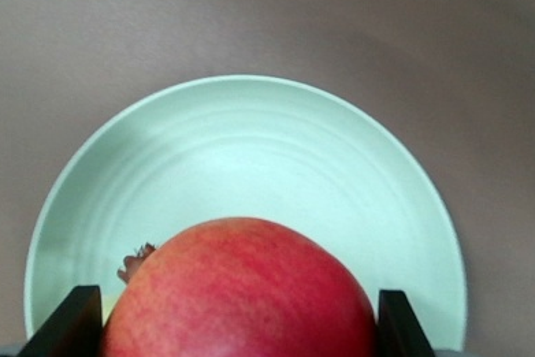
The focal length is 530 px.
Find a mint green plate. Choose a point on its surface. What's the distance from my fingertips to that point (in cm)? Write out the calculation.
Where the fingertips would meet: at (243, 305), depth ≈ 16.4 cm
Mint green plate: at (279, 151), depth ≈ 29.5 cm
Forward = object depth − fingertip depth = 29.5 − 16.4 = 13.1 cm
Right of the fingertips ≈ 1.2 cm
Down from the fingertips ≈ -3.8 cm
Distance = √(forward² + right² + down²) = √(13.1² + 1.2² + (-3.8)²) = 13.7 cm
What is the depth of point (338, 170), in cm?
29.2
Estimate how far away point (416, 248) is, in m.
0.28
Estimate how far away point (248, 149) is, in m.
0.30
